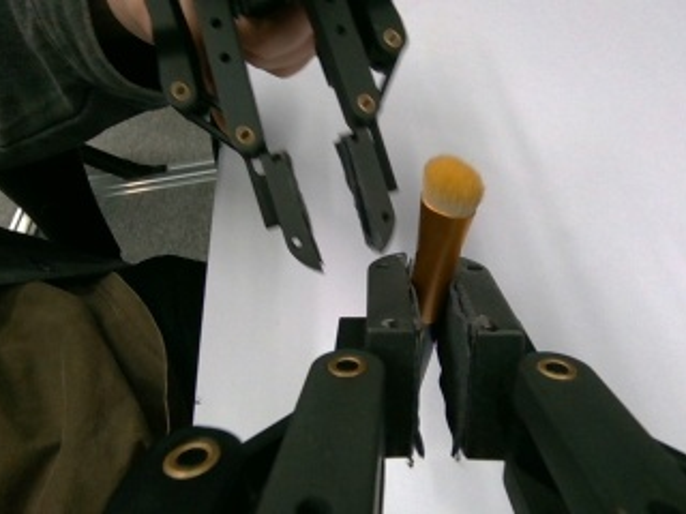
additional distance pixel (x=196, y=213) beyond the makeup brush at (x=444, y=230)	1.034m
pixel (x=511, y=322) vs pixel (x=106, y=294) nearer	pixel (x=511, y=322)
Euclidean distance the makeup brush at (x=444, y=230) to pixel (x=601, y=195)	0.251m
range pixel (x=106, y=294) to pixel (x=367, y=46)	0.332m
